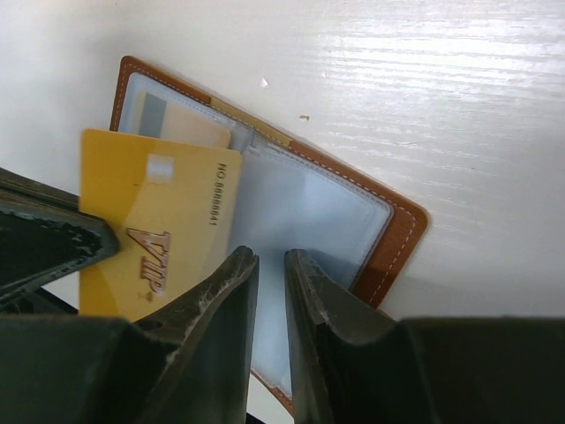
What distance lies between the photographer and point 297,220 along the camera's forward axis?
5.76 inches

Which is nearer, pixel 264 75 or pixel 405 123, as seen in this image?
pixel 405 123

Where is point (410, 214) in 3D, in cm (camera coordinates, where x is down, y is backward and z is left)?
(0.1, -12.9, -4.4)

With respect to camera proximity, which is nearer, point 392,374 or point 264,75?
point 392,374

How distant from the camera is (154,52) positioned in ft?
0.60

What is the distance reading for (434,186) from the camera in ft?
0.41

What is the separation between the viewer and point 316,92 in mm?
142

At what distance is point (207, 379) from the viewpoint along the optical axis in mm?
61

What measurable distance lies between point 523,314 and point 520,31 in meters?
0.08

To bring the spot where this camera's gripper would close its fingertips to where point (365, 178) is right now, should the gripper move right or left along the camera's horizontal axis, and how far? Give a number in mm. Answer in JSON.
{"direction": "right", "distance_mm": 34}

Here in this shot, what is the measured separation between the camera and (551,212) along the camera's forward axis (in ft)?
0.36

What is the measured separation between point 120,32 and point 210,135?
0.283ft

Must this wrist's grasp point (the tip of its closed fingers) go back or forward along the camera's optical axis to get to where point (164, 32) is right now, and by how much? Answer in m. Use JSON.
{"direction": "forward", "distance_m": 0.029}

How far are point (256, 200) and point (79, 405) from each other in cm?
12.6

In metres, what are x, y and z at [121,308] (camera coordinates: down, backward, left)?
(0.039, -0.154, 0.066)

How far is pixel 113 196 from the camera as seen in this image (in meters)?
0.14

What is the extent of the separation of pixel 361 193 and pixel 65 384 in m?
0.12

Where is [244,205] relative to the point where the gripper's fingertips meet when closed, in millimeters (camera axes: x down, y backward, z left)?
(-20, -8, 11)

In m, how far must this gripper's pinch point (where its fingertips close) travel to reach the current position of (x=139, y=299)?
0.06

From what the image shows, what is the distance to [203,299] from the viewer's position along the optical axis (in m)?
0.09

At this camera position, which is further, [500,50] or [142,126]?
[142,126]

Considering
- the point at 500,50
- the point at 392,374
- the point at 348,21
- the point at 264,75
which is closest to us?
the point at 392,374

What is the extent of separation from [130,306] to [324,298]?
97 millimetres

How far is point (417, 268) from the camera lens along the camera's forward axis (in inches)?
5.19

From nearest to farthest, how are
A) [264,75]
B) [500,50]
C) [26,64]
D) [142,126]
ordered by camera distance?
1. [500,50]
2. [264,75]
3. [142,126]
4. [26,64]

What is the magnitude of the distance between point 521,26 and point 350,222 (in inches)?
3.04

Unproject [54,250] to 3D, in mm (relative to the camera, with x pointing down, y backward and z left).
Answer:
(14, -135, 82)
